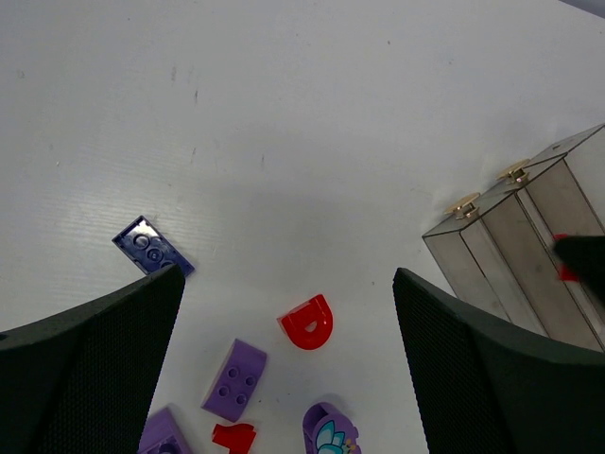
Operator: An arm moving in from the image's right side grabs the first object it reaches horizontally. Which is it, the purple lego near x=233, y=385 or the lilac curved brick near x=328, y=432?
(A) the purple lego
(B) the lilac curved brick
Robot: B
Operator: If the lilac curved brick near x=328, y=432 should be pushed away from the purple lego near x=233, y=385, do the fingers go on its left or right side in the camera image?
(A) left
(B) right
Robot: A
